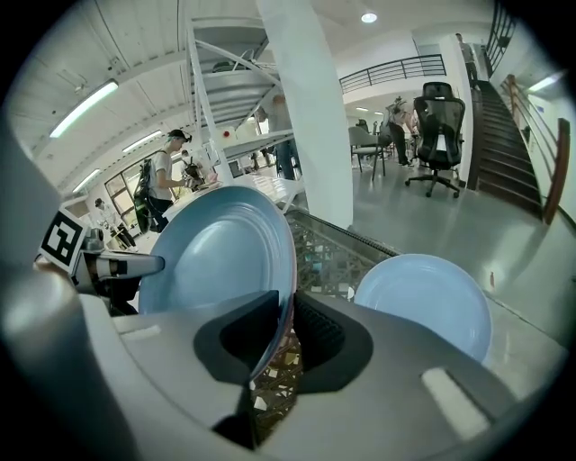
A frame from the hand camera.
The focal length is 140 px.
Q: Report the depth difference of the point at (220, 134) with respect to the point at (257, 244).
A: Around 0.453 m.
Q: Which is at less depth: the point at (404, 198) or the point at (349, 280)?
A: The point at (349, 280).
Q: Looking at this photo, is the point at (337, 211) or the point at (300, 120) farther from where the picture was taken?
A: The point at (337, 211).
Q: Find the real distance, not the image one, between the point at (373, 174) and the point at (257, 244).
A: Around 2.169 m.
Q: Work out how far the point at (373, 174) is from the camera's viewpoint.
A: Around 1.729 m.
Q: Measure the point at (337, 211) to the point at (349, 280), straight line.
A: Around 0.664 m.
